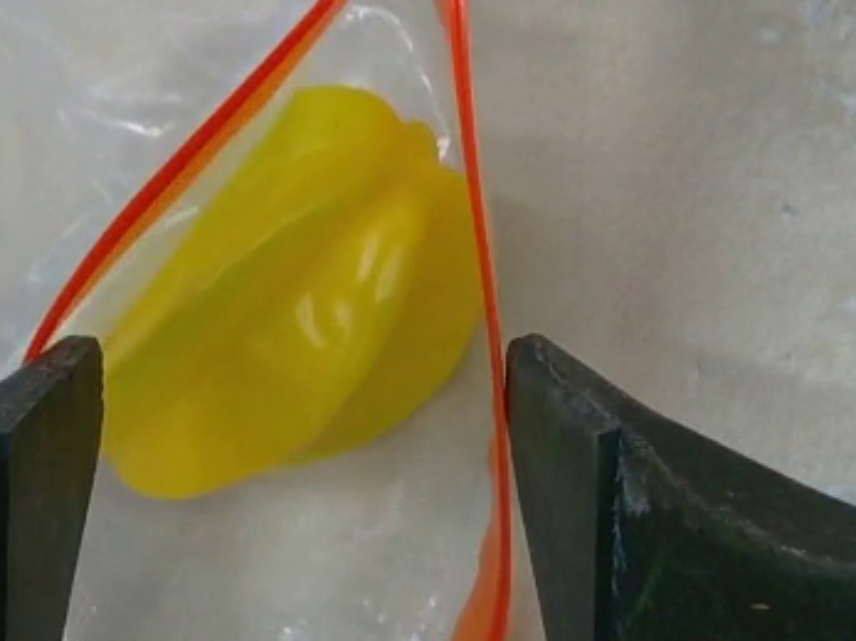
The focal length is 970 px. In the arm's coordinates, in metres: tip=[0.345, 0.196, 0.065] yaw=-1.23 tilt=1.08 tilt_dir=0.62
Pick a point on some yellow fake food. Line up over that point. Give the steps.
Yellow fake food: at (312, 309)
Where the gripper would land: (339, 358)
Error right in the image ≈ -0.004 m
Error up in the image ≈ 0.008 m
Image right, in the arm's axes = (cos(yaw), sin(yaw)) = (cos(-1.23), sin(-1.23)) = (0.334, -0.942)
Image up, in the arm's axes = (-sin(yaw), cos(yaw)) = (0.942, 0.334)
Move = error right × image right + error up × image up = -0.004 × (0.334, -0.942) + 0.008 × (0.942, 0.334) = (0.006, 0.006) m
Goal = tip + move = (0.345, 0.196) + (0.006, 0.006) = (0.351, 0.202) m
Distance to move = √(0.006² + 0.006²) = 0.008 m
Lined up to begin with (within 0.02 m)? 0.008 < 0.02, so yes
